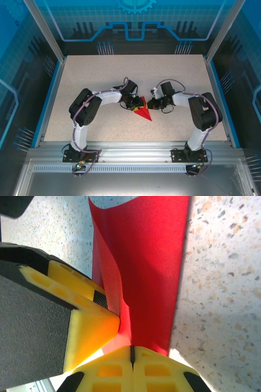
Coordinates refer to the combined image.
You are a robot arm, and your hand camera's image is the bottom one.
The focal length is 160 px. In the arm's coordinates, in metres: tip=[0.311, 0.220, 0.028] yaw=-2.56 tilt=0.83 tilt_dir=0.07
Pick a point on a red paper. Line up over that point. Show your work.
Red paper: at (151, 269)
Spot straight below the gripper: (151, 346)
Gap right in the picture ≈ -0.001 m
Gap up in the picture ≈ 0.051 m
Picture right, in the arm's axes = (cos(yaw), sin(yaw)) = (cos(-2.56), sin(-2.56)) = (-0.836, -0.549)
Picture up, in the arm's axes = (-sin(yaw), cos(yaw)) = (0.549, -0.836)
Move = gap right × picture right + gap up × picture up = -0.001 × (-0.836, -0.549) + 0.051 × (0.549, -0.836) = (0.029, -0.042) m
Target = tip + move = (0.311, 0.220) + (0.029, -0.042) = (0.340, 0.178) m
Length of the move = √(0.029² + (-0.042)²) = 0.051 m
Lined up before the move (within 0.02 m)? 0.051 ≥ 0.02, so no
